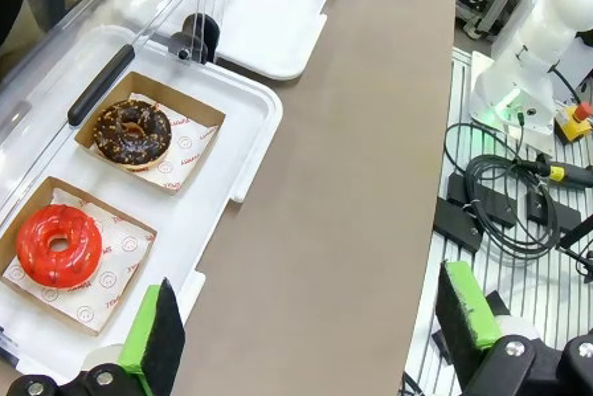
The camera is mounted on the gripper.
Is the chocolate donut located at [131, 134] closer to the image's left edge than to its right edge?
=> Yes
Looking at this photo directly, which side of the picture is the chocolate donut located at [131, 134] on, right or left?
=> Left
